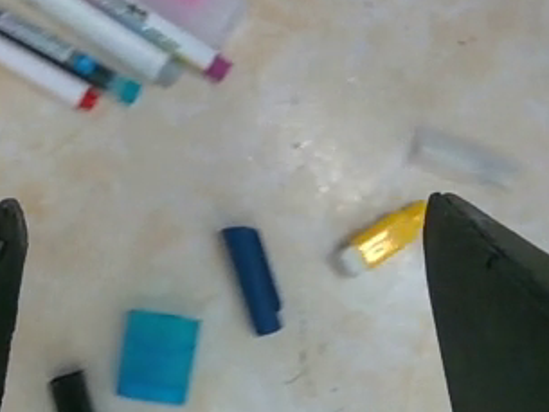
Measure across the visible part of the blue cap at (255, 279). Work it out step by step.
Actual size: about 4.0 cm
Opposite edges: (238, 228), (273, 332)
Size in the image = sqrt((273 - 238)^2 + (332 - 228)^2) = 110 px
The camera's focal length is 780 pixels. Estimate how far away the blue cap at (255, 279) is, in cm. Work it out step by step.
Depth = focal length * actual size / size in the image = 780 * 4.0 / 110 = 28.4 cm
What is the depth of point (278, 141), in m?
0.310
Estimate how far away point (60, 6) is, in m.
0.298
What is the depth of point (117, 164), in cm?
29.9
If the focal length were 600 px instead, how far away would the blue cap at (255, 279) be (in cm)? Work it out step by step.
Depth = focal length * actual size / size in the image = 600 * 4.0 / 110 = 21.8 cm
